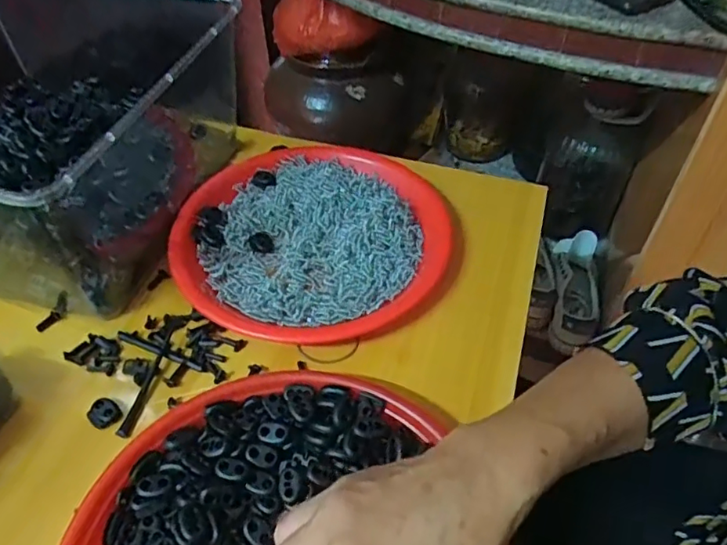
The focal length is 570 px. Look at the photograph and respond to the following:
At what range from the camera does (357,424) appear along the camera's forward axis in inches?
13.69

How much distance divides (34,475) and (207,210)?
0.24m

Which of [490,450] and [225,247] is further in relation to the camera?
[225,247]

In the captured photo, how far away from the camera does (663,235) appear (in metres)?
0.75

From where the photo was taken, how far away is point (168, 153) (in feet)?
1.73

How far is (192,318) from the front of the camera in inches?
17.23

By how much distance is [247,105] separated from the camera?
1.28m

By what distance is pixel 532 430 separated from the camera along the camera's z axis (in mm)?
267

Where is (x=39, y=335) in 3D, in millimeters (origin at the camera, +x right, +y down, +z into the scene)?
(-246, 48, 429)

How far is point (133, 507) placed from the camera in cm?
32.9

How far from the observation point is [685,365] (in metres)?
0.30

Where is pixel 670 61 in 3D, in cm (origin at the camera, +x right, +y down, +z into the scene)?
(34.9, -24.1, 64.4)

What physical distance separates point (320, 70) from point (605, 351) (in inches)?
35.18

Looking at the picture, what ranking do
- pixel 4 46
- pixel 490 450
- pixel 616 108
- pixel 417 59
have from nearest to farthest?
pixel 490 450
pixel 4 46
pixel 616 108
pixel 417 59

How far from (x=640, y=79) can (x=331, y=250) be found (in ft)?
1.45

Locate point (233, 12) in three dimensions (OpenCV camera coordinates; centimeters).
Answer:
(-11.3, -22.6, 49.2)

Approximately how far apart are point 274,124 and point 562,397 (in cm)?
97.0

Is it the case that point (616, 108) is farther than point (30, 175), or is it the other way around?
point (616, 108)

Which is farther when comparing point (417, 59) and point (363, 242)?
point (417, 59)

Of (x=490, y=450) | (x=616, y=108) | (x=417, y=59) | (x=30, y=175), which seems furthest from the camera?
(x=417, y=59)

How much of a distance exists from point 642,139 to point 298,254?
788 mm

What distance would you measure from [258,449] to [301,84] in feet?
2.83

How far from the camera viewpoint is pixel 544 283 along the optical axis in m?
1.00
